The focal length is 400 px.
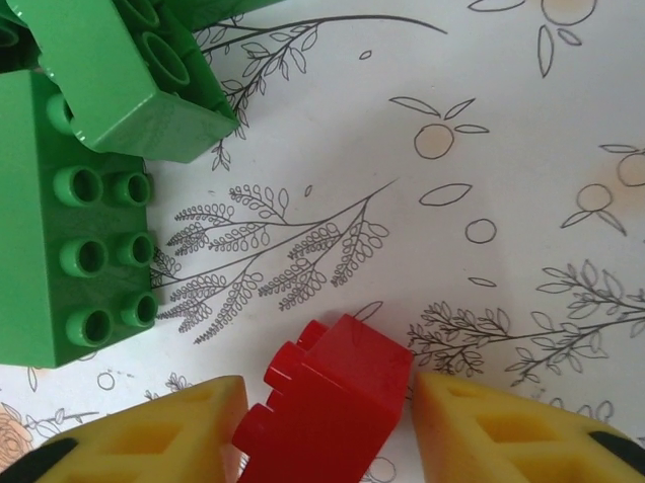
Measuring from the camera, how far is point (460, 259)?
0.089 m

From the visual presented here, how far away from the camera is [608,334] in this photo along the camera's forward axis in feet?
0.268

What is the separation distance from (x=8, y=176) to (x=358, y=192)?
0.076 m

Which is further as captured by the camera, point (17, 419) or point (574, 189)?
point (17, 419)

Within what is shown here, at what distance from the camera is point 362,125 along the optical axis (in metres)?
0.093

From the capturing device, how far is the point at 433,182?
0.293 feet

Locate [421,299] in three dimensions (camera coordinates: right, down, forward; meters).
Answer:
(0.023, 0.013, 0.092)

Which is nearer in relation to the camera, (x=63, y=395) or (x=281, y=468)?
(x=281, y=468)

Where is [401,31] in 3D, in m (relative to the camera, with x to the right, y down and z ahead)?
(0.018, -0.047, 0.089)

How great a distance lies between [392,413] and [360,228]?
0.043 meters

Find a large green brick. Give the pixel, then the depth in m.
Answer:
[70,242], 0.087 m

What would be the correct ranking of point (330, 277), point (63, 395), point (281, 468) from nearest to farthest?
point (281, 468) → point (330, 277) → point (63, 395)

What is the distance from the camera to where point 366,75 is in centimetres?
9.2

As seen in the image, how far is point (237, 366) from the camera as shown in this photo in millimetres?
108

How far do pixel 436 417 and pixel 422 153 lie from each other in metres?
0.055

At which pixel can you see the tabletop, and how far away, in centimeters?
(485, 151), 8.6 centimeters

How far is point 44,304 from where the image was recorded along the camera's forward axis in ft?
0.276

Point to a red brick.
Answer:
[338,372]

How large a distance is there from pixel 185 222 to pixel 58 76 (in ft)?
0.144

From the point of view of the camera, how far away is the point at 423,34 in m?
0.087
